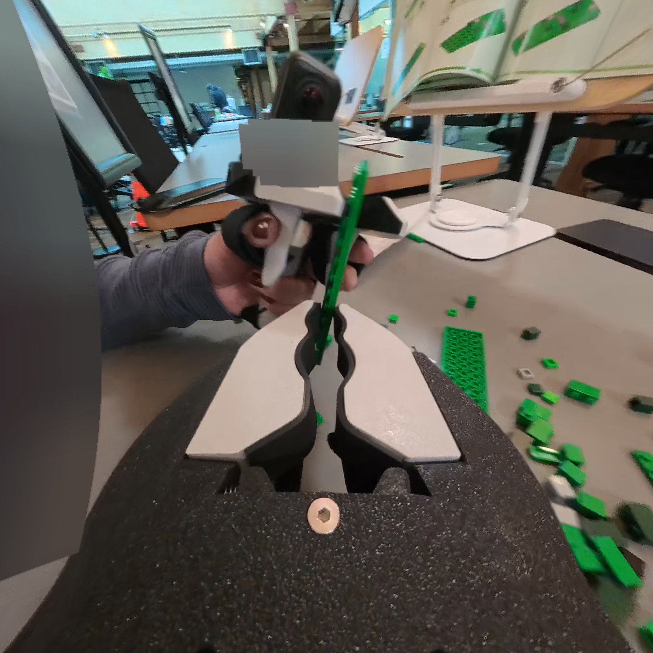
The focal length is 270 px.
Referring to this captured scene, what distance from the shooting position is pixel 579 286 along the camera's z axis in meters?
0.29

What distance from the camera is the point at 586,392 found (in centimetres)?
18.6

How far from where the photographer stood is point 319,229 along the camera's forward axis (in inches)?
7.41

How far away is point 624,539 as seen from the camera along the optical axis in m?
0.13

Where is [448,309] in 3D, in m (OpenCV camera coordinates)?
(0.125, -0.017, 0.281)

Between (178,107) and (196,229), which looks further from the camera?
(178,107)

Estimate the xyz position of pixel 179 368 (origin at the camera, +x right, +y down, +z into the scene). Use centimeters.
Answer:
(-13.4, 3.8, 25.0)

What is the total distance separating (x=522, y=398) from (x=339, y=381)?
0.13 m

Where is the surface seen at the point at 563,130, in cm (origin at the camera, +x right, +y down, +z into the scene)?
(129.1, -106.7, 149.3)

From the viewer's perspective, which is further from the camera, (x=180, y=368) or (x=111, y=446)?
(x=180, y=368)

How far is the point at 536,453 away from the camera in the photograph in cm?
16.2

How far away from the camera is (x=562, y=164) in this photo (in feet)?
9.16

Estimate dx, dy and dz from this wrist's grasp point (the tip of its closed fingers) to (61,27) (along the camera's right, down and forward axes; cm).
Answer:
(-342.7, -385.6, 339.3)

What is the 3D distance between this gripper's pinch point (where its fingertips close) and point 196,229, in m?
0.49

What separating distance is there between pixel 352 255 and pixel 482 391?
0.13 metres

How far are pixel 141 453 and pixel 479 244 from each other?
0.43 m

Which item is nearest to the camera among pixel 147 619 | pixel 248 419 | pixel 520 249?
pixel 147 619

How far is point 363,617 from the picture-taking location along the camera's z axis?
3.9 cm

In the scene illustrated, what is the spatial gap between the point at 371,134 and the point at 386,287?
988 mm

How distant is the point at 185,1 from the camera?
189.16 inches

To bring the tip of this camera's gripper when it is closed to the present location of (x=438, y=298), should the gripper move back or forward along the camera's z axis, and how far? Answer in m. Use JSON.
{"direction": "forward", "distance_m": 0.154}

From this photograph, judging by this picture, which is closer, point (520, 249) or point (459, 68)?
point (459, 68)

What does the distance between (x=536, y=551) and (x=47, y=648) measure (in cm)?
7.7

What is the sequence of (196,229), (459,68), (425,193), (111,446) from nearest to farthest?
(111,446) → (459,68) → (196,229) → (425,193)

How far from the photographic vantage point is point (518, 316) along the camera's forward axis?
0.26 meters

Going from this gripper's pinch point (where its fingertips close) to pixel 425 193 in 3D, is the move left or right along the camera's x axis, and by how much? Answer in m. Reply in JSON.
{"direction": "right", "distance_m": 0.217}
